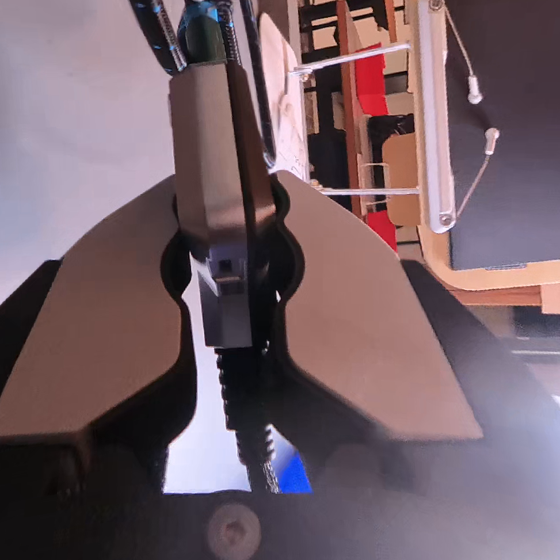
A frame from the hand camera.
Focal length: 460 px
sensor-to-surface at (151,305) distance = 8.3 centimeters
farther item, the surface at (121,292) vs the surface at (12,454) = the surface at (121,292)
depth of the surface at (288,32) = 53.5 centimeters
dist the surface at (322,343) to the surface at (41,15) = 16.5 centimeters
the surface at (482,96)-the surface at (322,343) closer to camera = the surface at (322,343)
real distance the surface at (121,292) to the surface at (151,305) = 0.7 centimeters
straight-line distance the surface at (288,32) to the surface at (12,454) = 57.9 centimeters
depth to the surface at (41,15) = 15.4 centimeters
